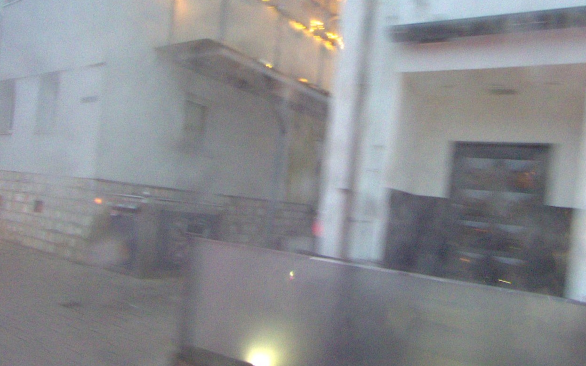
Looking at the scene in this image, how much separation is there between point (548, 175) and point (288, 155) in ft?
25.1

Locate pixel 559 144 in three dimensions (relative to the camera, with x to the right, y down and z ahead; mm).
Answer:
(3046, -427, 5191)

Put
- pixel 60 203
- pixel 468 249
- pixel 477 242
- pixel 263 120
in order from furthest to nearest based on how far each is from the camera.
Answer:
pixel 263 120, pixel 60 203, pixel 477 242, pixel 468 249

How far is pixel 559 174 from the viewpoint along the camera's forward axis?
17.0 feet

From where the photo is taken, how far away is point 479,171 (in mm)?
7047

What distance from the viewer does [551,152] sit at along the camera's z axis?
5.25 metres

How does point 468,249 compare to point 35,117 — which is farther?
point 35,117

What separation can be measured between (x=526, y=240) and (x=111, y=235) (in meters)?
6.58

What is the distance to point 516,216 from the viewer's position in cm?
544

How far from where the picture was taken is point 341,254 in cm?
533

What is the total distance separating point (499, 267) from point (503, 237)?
47 cm

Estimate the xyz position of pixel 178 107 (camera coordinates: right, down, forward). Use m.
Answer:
(-2.27, -1.42, 9.54)

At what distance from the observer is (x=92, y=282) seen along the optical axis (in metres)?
7.98

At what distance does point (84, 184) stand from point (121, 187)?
0.63m

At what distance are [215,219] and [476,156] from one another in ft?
16.6

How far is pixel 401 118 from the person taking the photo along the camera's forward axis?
17.4 feet

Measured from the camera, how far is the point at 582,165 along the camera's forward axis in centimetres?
504

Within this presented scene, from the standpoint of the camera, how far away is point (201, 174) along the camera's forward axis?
10.1 meters

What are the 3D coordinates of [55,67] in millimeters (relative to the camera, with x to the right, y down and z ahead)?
(-4551, -2120, 9427)

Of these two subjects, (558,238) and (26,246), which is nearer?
(558,238)

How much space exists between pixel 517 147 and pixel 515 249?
1925 millimetres

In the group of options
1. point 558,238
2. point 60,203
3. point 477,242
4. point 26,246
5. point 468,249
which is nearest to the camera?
point 558,238

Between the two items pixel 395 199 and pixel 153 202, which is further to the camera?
pixel 153 202
